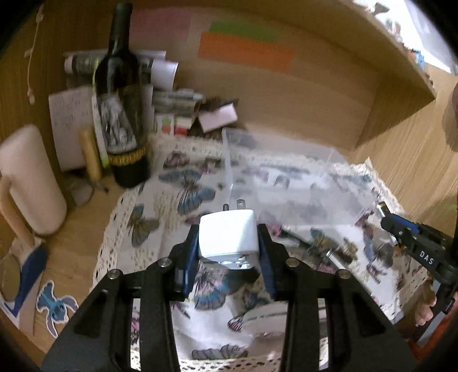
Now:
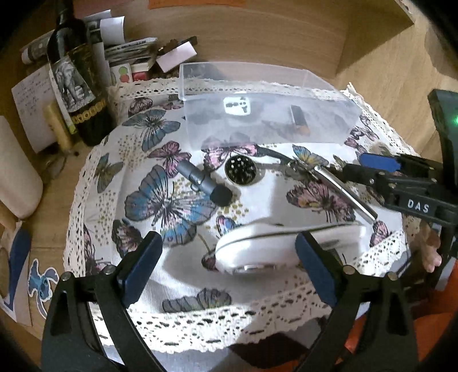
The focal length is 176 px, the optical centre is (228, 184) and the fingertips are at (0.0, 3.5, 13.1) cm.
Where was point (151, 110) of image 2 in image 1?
[188, 169]
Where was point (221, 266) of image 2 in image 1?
[247, 331]
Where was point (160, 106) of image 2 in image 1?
[196, 167]
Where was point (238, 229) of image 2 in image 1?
[266, 306]
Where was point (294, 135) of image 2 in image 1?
[313, 217]
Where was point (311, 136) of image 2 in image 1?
[327, 218]
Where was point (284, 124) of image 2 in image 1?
[306, 204]
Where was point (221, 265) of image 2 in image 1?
[246, 330]
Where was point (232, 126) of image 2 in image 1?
[261, 203]
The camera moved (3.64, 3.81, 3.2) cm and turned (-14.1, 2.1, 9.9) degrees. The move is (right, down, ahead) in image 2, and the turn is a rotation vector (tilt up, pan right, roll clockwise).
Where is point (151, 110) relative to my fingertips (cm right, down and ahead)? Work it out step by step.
Same point in image 1: (188, 169)
Lens distortion: too large to triangulate
Depth by eye ≈ 25.2 cm
Right of the camera ≈ -12.8 cm
Down from the camera ≈ -12.3 cm
Offset = (right, down, depth) - fingertips = (-12.8, -12.3, 25.2) - (0.0, 3.5, 13.1) = (-12.8, -15.8, 12.1) cm
Is that point where the fingertips would close? no
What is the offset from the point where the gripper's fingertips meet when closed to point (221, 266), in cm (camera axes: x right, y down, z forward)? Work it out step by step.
Same point in image 1: (247, 331)
Lens distortion: too large to triangulate
Depth by eye ≈ 11.3 cm
Right of the camera ≈ -0.5 cm
Down from the camera ≈ 5.7 cm
Offset = (right, down, depth) - fingertips = (-0.5, 5.7, 11.3) - (0.0, 3.5, 13.1) = (-0.5, 2.2, -1.8) cm
Is that point where the fingertips would close? maybe
